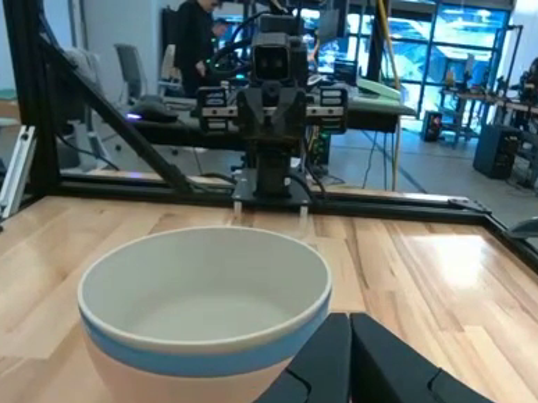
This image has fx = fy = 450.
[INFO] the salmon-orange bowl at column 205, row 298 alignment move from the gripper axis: left: 4 in and down: 5 in
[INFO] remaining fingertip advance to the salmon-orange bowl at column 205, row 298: 10 in
